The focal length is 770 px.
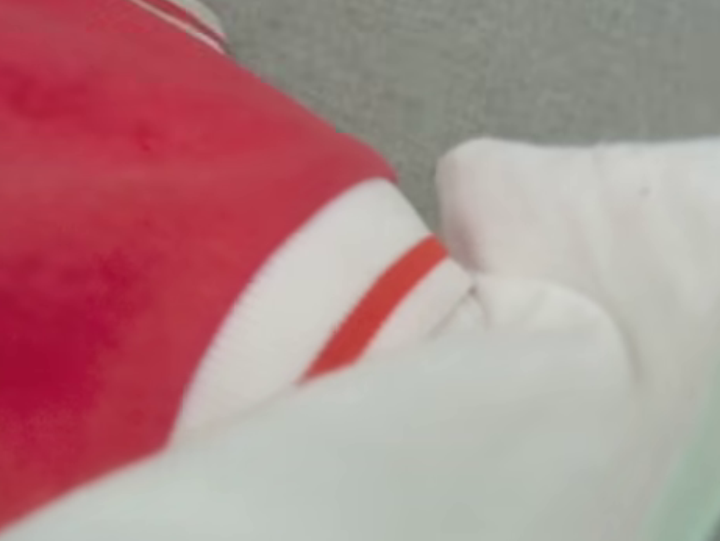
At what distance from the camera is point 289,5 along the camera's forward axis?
0.641 feet

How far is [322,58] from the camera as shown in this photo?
0.190m

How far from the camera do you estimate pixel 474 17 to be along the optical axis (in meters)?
0.203

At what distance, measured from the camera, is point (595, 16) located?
211mm

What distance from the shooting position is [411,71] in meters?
0.193

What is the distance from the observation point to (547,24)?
0.207 meters
